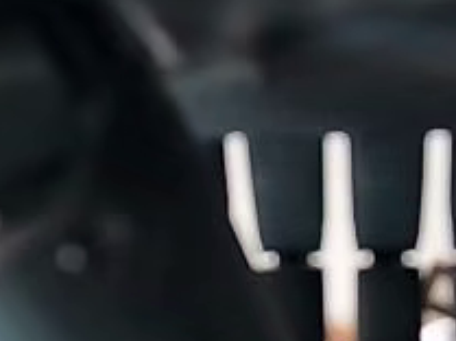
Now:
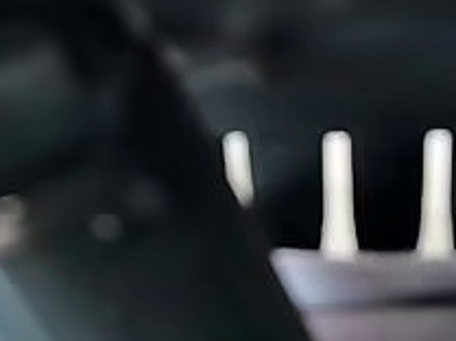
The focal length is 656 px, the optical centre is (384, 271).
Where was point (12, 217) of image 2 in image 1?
moved
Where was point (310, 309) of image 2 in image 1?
hidden
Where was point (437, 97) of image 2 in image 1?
on the gripper
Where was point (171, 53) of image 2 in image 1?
on the gripper
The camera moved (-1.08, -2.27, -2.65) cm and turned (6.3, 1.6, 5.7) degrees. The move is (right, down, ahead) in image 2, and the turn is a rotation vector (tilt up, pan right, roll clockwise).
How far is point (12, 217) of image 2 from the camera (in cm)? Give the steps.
Match in image 1: it moved, so can't triangulate
Estimated depth ≈ 5.2 cm
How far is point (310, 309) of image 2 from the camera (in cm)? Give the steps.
Match in image 1: hidden, so can't triangulate
Estimated depth ≈ 12.3 cm
